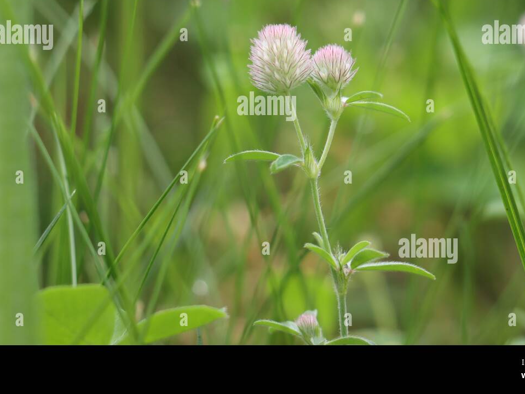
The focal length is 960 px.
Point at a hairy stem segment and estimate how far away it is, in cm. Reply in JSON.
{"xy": [328, 143], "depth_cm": 18.6}
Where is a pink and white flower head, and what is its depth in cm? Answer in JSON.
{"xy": [278, 59], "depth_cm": 18.7}
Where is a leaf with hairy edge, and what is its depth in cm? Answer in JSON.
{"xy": [176, 322], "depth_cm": 18.5}
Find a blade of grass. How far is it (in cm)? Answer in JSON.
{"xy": [497, 166], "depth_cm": 20.7}
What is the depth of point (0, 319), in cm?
15.1
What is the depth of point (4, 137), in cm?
14.9
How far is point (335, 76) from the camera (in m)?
0.19
